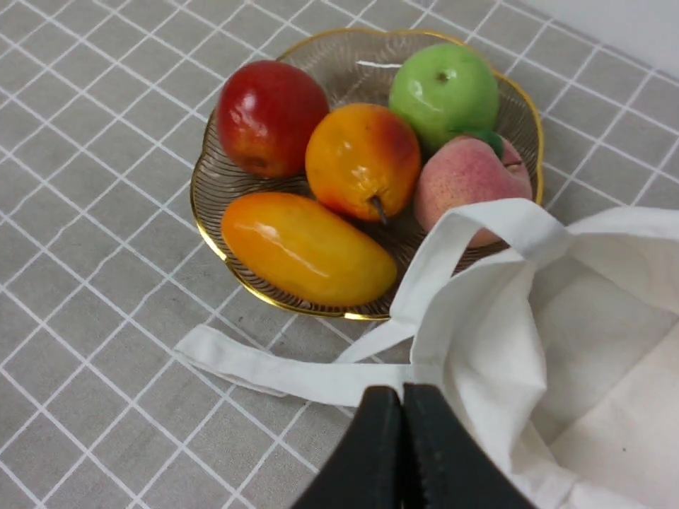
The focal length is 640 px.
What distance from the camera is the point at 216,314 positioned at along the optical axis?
1.483ft

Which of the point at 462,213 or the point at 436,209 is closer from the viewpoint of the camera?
the point at 462,213

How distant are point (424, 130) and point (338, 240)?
0.347 ft

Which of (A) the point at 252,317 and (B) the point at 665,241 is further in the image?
(A) the point at 252,317

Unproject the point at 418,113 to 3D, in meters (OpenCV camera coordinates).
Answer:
(0.055, -0.098, 0.446)

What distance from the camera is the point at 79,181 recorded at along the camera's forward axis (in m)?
0.52

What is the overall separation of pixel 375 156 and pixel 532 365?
16.0 cm

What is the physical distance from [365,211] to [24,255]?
0.26m

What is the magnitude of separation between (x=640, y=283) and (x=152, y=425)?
330mm

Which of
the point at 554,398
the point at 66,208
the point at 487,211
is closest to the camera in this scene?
the point at 487,211

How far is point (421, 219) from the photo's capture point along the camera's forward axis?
0.43 metres

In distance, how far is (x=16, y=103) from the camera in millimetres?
560

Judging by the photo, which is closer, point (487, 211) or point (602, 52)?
point (487, 211)

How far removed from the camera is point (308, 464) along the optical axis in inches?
15.65

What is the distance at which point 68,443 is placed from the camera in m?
0.42

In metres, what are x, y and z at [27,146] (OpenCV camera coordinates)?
(-0.255, -0.088, 0.538)

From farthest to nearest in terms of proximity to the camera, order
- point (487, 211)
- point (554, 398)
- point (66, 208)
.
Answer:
1. point (66, 208)
2. point (554, 398)
3. point (487, 211)

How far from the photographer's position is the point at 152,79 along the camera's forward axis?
565 millimetres

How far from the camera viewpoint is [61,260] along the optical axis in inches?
19.02

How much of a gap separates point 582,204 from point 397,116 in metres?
0.16

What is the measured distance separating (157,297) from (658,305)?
1.127 feet

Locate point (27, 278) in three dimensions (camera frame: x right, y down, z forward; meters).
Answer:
(-0.227, 0.017, 0.478)

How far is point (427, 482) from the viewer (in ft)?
0.25
